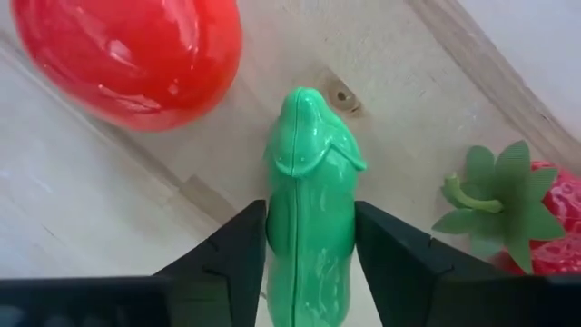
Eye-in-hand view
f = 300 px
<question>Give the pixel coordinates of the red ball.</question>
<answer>(128,54)</answer>
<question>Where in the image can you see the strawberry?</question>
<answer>(517,213)</answer>
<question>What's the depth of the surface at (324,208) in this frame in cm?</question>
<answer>9.2 cm</answer>
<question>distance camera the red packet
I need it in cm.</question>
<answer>I don't see the red packet anywhere in the frame.</answer>
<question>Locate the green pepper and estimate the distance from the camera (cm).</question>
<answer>(309,200), 9.1 cm</answer>
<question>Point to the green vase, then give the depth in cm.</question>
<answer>I can't see the green vase here.</answer>
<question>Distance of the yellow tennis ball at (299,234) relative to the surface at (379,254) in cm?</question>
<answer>I'd need a view that shows the yellow tennis ball, and this one doesn't.</answer>
